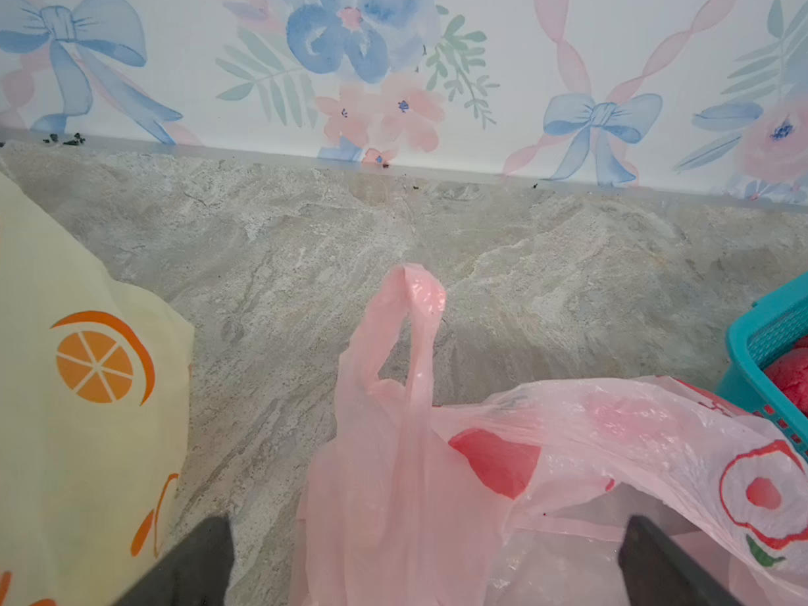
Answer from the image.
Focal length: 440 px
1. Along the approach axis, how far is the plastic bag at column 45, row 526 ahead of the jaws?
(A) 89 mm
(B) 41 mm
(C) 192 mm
(B) 41 mm
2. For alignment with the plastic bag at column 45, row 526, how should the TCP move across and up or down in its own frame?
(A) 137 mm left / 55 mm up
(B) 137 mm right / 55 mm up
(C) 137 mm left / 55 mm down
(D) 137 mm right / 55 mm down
(C) 137 mm left / 55 mm down
